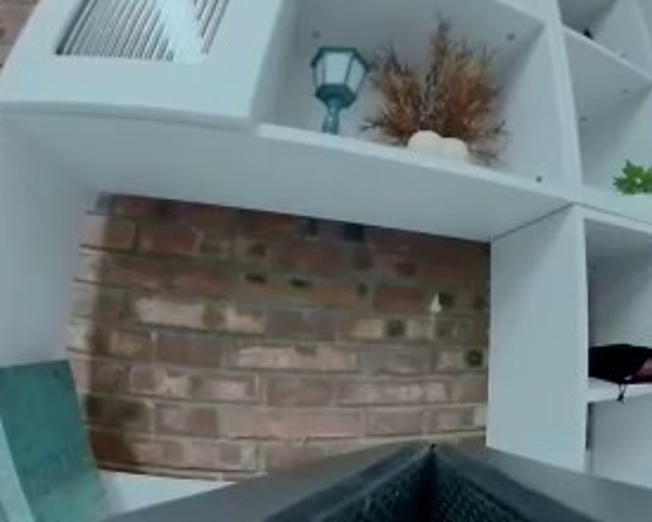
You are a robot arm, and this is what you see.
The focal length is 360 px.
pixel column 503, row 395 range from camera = 0.502 m
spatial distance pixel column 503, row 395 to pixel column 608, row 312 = 0.303 m
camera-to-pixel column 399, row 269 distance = 0.660 m
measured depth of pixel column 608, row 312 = 0.561 m
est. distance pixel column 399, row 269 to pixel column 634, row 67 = 0.598 m
